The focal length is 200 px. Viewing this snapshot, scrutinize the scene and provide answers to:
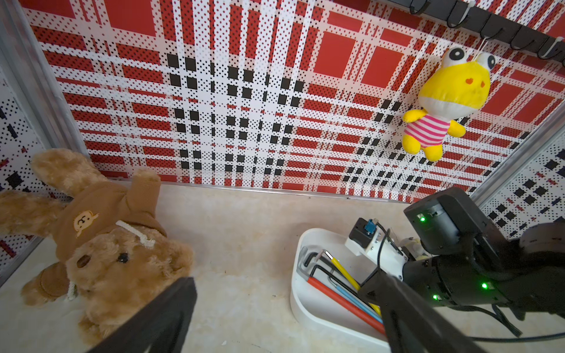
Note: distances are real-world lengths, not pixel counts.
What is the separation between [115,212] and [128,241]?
0.065 metres

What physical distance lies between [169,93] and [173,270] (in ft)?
1.059

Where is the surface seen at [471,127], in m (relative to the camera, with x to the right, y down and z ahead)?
(0.530, -0.126, 0.560)

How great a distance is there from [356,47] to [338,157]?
0.269m

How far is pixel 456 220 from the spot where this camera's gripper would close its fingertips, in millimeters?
234

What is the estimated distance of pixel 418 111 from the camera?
17.71 inches

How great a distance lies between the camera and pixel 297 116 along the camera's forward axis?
485 mm

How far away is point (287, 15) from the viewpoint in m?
0.353

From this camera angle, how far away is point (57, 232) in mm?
301

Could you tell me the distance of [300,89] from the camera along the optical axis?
443mm

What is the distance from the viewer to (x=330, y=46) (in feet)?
1.299

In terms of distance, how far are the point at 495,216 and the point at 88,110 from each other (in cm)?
117.0

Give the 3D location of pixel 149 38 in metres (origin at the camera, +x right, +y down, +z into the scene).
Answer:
(-0.238, -0.224, 0.348)

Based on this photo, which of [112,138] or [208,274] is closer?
[208,274]

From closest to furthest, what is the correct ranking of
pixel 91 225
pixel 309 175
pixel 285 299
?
1. pixel 91 225
2. pixel 285 299
3. pixel 309 175

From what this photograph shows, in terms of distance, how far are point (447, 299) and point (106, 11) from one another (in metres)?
0.627

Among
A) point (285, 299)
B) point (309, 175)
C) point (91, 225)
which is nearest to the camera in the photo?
point (91, 225)

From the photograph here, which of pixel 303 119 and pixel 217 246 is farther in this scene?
pixel 303 119

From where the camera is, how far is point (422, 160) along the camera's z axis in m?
0.628

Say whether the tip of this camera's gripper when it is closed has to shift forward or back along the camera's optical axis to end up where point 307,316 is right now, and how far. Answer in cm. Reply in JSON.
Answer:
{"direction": "forward", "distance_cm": 19.5}

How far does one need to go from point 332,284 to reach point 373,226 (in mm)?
160

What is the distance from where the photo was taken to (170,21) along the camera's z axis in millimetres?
337

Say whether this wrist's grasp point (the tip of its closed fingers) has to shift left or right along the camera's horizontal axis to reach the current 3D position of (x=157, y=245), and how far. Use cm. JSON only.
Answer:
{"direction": "left", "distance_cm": 18.6}

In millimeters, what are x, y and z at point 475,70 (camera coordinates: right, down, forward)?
(362, -185, 374)

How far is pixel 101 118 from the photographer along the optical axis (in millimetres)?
420

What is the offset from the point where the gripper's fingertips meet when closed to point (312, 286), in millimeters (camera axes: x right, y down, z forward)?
(53, 155, 293)

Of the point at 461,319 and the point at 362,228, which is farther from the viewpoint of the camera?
the point at 461,319
